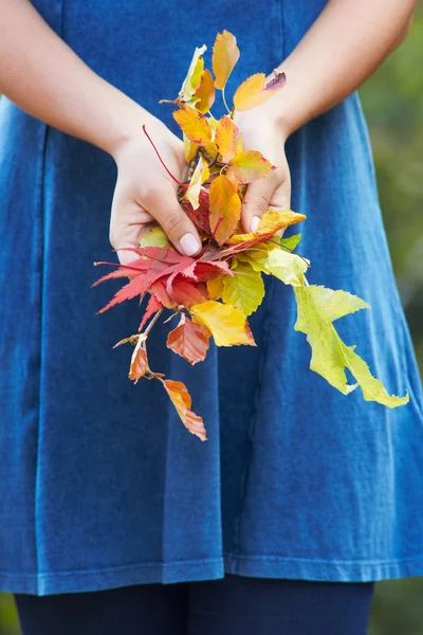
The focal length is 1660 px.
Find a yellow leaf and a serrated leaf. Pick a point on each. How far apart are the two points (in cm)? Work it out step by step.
Yellow leaf: at (269, 225), depth ~ 131.4 cm
Serrated leaf: at (337, 354), depth ~ 131.9 cm
Offset across the image ~ 11.5 cm
Depth offset = 131.9 - 131.4 = 0.5 cm
Distance = sqrt(offset across the image**2 + depth offset**2) = sqrt(11.5**2 + 0.5**2) = 11.5 cm
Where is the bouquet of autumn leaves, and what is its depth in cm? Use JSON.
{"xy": [228, 250], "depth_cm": 130.8}
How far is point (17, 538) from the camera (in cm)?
154.7
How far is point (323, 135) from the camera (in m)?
1.583
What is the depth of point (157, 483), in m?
1.575
